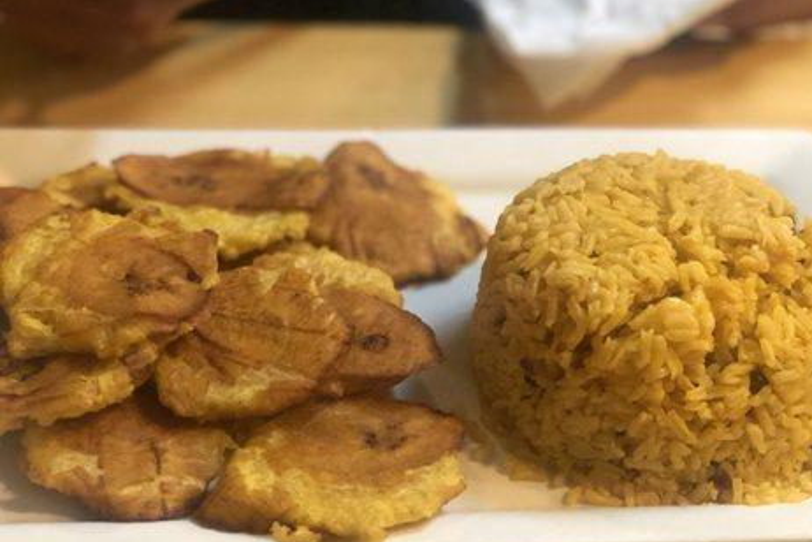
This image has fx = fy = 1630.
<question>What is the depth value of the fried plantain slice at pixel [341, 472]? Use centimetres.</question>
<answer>Maybe 45.4 cm.</answer>
